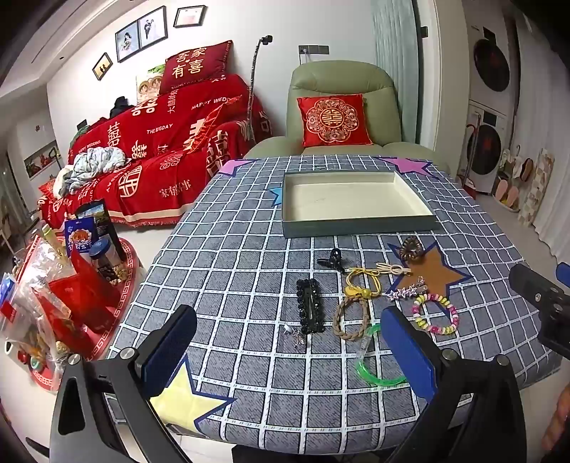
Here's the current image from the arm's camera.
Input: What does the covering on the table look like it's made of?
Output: It looks like woven fabric with a checked pattern.
Input: In the actual world, the black beaded clip at (311, 311) is how far from the point at (131, 260)?
Output: approx. 739 mm
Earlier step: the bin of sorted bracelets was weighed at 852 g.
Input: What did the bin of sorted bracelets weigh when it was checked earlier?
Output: It weighed 852 g.
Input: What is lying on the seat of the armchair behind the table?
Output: A red patterned cushion
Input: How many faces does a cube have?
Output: Six faces
Input: Range to the spot at pixel (109, 217)?
Output: approx. 573 mm
Input: Compute the depth of the point at (131, 260) in camera coordinates.
Output: approx. 673 mm
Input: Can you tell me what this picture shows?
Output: A robot's grippers reach toward a round table with a checked cloth, holding an empty tray and a scatter of bracelets and bands, in a living room with a red-covered sofa and a green armchair.
